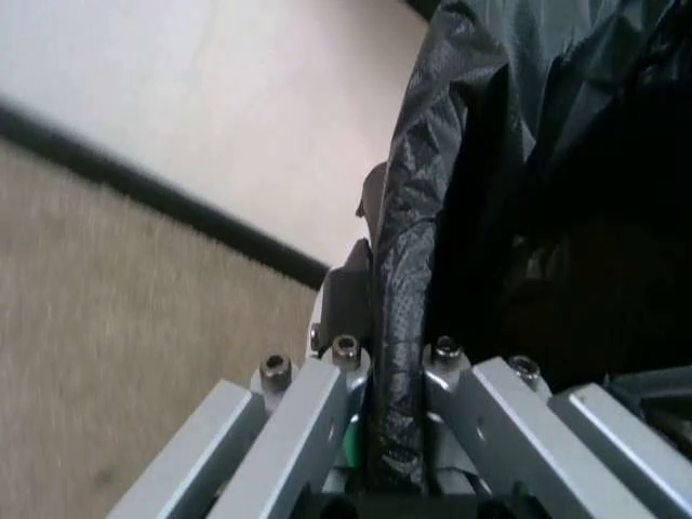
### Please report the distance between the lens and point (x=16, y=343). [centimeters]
approximately 37.3 centimeters

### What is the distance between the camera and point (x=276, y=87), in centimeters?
approximately 47.9 centimeters

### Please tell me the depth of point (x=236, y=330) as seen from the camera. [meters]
approximately 0.542 meters

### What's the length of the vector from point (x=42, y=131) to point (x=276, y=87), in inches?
approximately 13.2 inches

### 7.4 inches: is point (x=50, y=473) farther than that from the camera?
yep

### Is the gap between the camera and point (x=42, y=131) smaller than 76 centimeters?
yep

